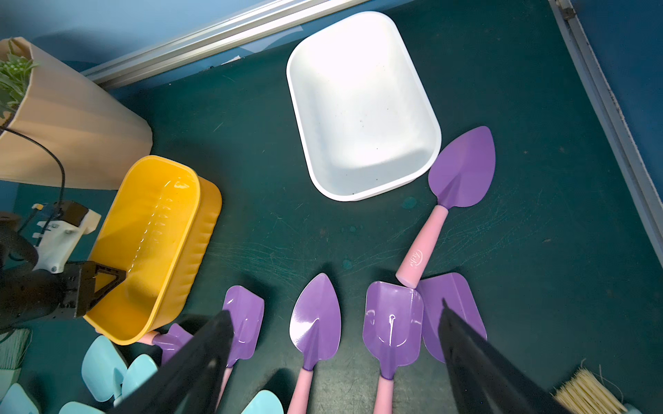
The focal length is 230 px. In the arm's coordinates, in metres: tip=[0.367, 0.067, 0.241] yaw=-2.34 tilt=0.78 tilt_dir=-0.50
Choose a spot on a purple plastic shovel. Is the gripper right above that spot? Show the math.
Purple plastic shovel: at (461, 173)
Where the gripper would land: (376, 288)
Error right in the image: about 0.116 m
Error up in the image: about 0.135 m
Image right, in the arm's axes = (cos(yaw), sin(yaw)) = (cos(-2.34), sin(-2.34)) = (-0.696, -0.718)
Image up, in the arm's axes = (-sin(yaw), cos(yaw)) = (0.718, -0.696)
Move = error right * image right + error up * image up = 0.116 * (-0.696, -0.718) + 0.135 * (0.718, -0.696) = (0.016, -0.177) m
New position = tip + move = (0.367, 0.067) + (0.016, -0.177) = (0.383, -0.110) m
Distance to move = sqrt(0.016^2 + (-0.177)^2) = 0.178 m
Lined up (within 0.02 m)? 0.178 >= 0.02, so no
